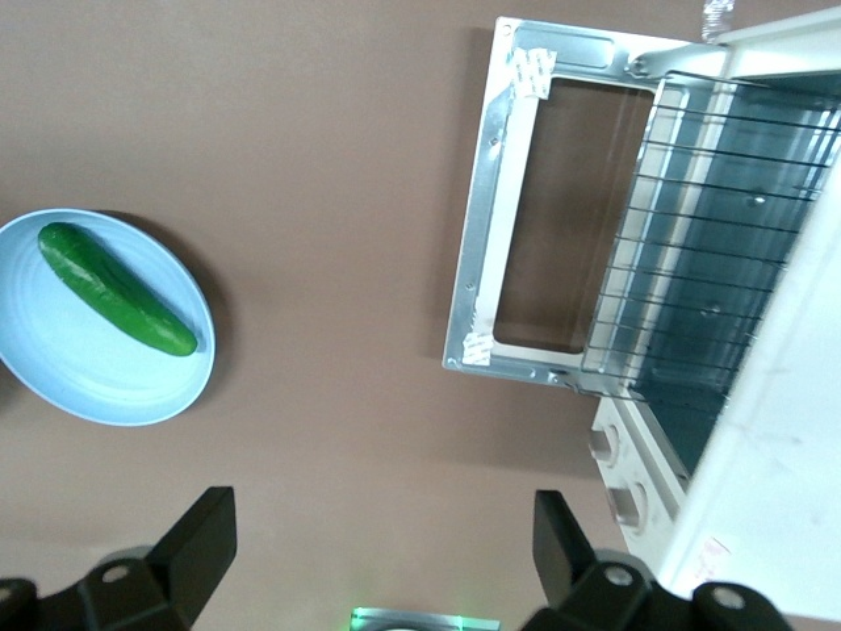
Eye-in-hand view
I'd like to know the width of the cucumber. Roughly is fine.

Just about 4 centimeters.

